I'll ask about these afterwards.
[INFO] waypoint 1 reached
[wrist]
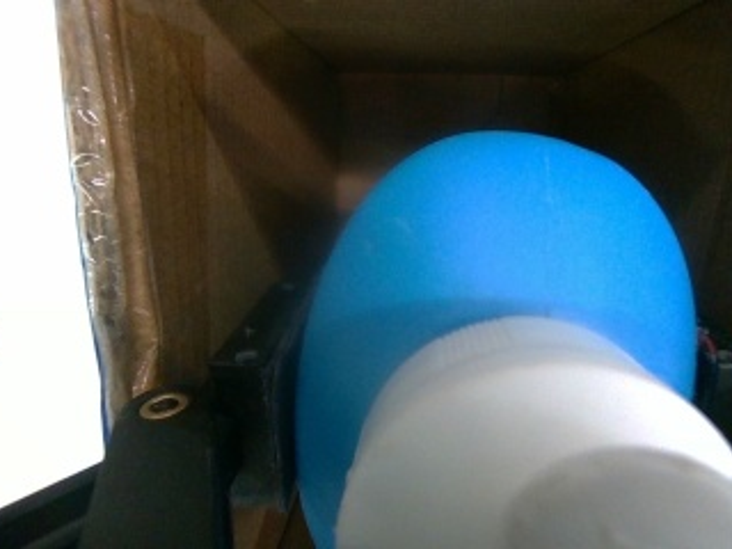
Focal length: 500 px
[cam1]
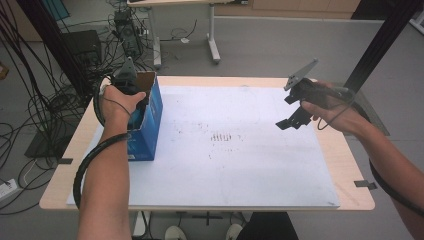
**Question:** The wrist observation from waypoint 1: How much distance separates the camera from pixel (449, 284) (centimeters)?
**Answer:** 6.7

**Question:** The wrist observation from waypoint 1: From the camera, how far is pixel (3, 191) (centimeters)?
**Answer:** 26.3

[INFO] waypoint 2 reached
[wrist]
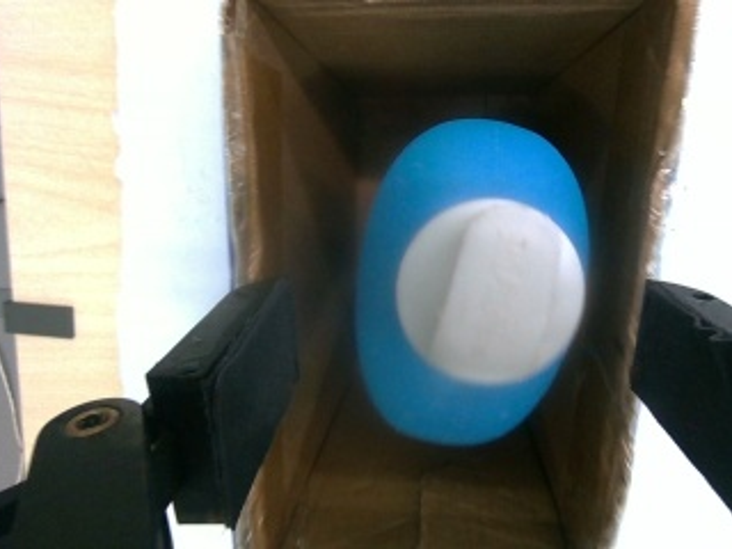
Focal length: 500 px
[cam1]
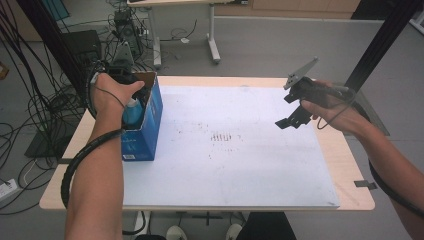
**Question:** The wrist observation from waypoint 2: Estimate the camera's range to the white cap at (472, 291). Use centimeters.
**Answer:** 10.2

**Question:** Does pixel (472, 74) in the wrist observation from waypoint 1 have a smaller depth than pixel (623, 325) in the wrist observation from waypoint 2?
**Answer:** no

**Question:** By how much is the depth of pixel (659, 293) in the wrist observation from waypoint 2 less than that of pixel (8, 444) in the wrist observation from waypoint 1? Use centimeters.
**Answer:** 21.7

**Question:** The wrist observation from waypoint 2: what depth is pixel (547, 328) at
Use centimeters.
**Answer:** 10.2

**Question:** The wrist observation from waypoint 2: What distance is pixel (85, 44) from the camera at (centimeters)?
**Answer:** 30.3

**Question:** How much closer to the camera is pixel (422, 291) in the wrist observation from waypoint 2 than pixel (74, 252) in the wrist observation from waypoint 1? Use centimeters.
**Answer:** 15.9

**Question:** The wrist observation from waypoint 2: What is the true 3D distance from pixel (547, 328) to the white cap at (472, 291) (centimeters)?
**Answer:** 1.8

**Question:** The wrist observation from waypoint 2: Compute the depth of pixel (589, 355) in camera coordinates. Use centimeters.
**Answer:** 13.3

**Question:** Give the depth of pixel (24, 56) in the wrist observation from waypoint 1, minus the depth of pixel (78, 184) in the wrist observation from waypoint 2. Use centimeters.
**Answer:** -7.6

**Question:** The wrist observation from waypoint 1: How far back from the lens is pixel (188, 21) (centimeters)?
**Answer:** 6.9

